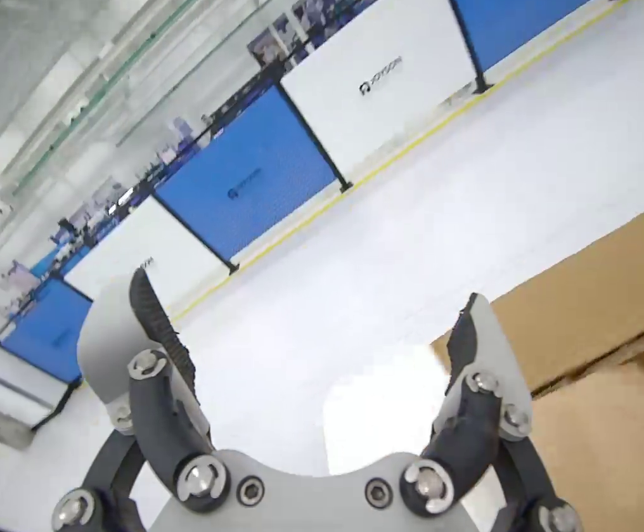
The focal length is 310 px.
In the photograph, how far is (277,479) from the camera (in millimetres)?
57

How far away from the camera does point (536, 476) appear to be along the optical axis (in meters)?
0.071

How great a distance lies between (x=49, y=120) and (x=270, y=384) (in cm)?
486.4

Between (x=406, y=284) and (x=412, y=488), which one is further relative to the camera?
(x=406, y=284)

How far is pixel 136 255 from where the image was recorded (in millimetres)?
2984

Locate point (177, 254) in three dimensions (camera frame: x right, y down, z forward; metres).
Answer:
(-1.481, -0.118, 3.057)

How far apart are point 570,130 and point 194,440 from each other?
7.606 ft

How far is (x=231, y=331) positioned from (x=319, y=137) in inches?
71.81

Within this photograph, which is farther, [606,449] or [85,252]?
[85,252]

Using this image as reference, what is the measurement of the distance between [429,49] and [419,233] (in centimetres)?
176.4

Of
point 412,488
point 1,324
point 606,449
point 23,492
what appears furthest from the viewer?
point 1,324

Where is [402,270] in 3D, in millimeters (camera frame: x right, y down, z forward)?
(440, 25, 1682)

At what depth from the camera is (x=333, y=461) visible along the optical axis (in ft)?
1.397

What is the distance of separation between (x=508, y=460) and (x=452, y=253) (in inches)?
63.10

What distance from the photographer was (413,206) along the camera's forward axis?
2.063m

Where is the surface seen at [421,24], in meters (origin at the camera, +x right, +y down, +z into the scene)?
(0.791, -1.914, 2.419)

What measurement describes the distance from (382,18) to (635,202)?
217.5 cm

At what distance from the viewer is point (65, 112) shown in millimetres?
3895

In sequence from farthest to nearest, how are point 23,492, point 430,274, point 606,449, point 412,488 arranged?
point 23,492, point 430,274, point 606,449, point 412,488

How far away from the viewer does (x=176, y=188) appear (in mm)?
2743

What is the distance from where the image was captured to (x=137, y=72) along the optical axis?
3.978m

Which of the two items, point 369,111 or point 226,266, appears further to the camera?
point 226,266

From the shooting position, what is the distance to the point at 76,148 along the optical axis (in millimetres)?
3990
